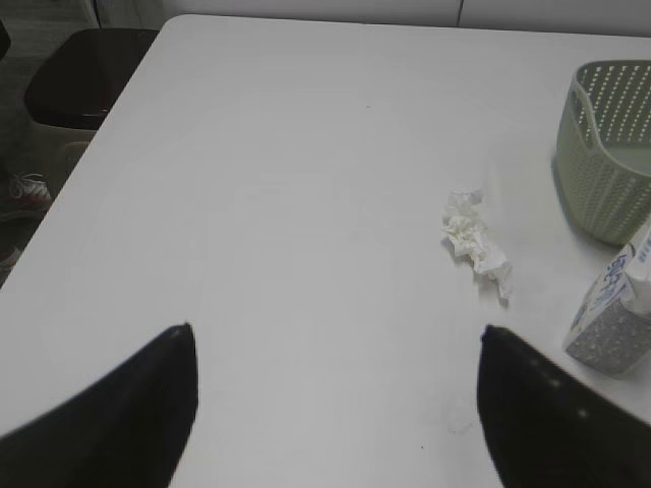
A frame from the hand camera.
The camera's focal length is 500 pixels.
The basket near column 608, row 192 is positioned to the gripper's right.
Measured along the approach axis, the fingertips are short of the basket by 0.261 meters.
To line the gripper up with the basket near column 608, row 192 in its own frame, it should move 0.205 meters right and 0.034 meters down.
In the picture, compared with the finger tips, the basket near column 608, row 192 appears higher.
